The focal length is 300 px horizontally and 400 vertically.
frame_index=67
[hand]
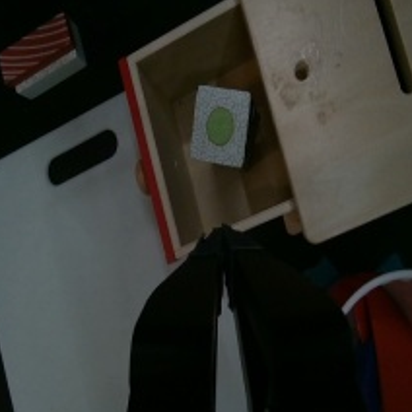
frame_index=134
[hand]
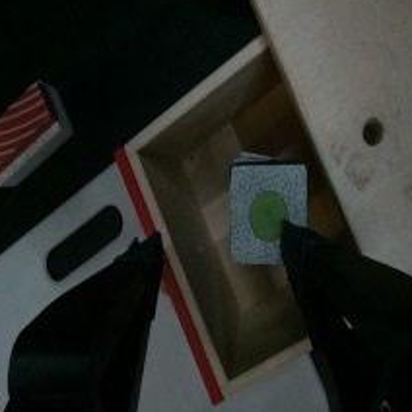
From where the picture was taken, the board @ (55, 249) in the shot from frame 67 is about 32.1 cm away.
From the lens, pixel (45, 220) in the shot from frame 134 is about 27.5 cm away.
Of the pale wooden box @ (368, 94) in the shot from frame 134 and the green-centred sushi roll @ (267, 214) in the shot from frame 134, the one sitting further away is the green-centred sushi roll.
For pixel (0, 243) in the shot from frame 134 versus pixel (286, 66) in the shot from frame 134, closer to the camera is pixel (286, 66) in the shot from frame 134.
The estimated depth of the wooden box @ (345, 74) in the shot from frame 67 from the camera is 17.7 cm.
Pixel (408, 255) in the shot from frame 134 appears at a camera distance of 12.6 cm.
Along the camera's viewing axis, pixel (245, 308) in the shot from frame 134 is 24.2 cm out.
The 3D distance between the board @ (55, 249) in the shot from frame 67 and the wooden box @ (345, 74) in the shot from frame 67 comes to 29.6 cm.
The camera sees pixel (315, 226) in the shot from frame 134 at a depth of 23.0 cm.
